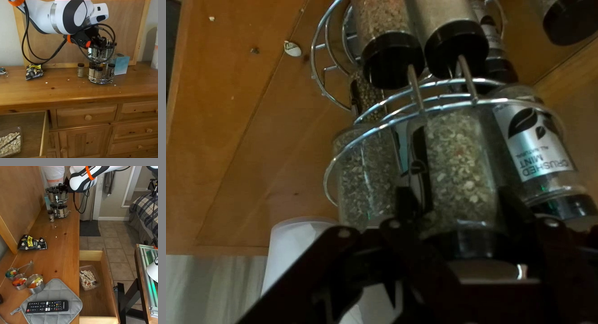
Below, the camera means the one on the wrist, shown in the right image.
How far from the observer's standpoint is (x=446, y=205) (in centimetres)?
14.1

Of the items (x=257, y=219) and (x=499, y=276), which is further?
(x=257, y=219)

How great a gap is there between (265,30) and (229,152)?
0.689 feet

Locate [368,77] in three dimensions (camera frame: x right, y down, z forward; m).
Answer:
(-0.009, -0.059, 0.230)

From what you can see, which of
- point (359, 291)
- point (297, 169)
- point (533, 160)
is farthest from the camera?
point (297, 169)

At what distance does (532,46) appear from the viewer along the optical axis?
0.37 metres

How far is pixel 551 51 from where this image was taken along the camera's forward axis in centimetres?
38.2

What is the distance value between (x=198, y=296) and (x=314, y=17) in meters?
1.01

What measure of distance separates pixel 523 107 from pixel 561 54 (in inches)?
10.21

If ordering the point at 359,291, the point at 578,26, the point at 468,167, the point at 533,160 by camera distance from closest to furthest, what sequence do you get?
the point at 359,291 → the point at 468,167 → the point at 533,160 → the point at 578,26

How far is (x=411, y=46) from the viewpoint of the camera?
215 millimetres

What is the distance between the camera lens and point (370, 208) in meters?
0.19

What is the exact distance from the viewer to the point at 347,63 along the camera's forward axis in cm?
34.5

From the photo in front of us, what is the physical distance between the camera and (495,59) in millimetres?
251

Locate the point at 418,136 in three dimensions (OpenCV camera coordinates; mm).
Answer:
(18, -13, 162)

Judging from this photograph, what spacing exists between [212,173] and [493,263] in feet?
1.55

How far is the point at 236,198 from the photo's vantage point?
572mm

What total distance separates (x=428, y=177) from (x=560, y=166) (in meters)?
0.08

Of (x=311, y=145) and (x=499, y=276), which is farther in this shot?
(x=311, y=145)

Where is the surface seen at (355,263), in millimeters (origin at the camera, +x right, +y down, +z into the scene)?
(-9, 35, 115)

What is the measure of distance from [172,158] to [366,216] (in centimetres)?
37.2

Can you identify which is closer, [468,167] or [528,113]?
[468,167]

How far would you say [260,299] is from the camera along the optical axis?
8.9cm
